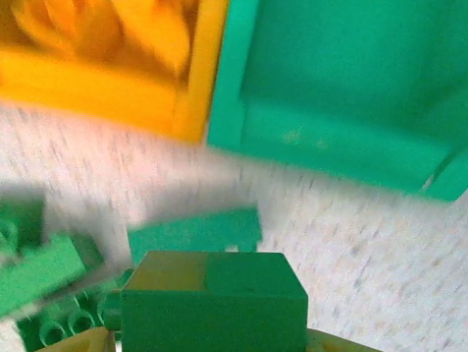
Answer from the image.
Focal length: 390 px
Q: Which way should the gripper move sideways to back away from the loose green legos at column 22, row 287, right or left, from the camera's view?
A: right
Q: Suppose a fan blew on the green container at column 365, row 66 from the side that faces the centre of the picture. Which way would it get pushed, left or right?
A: right
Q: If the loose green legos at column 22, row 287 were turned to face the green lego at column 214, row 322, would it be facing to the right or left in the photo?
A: right
